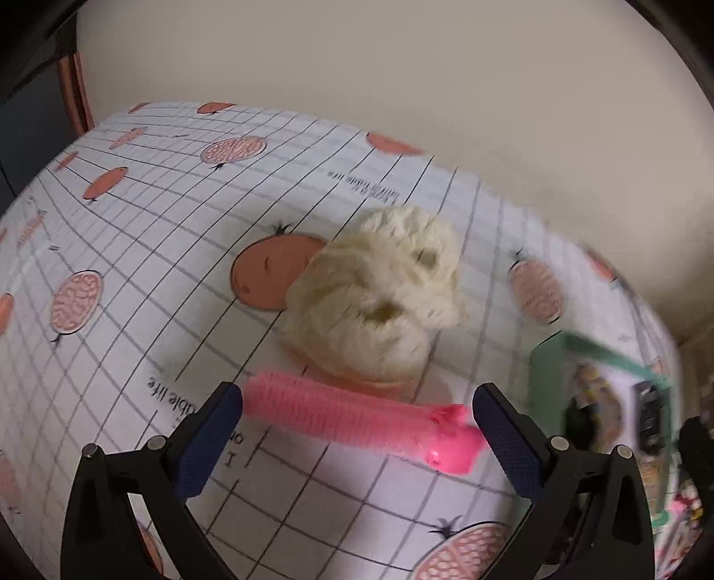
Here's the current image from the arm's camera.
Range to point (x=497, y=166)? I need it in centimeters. The depth is 27.9 centimeters.
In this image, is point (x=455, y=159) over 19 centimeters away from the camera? Yes
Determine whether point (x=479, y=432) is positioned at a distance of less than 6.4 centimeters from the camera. No
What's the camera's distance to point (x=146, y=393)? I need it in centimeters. Roughly 11.4 centimeters.
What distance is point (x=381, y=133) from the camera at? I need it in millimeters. Point (x=381, y=133) sits about 286 millimeters away.
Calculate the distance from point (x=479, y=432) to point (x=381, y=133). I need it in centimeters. The distance is about 32.4 centimeters.
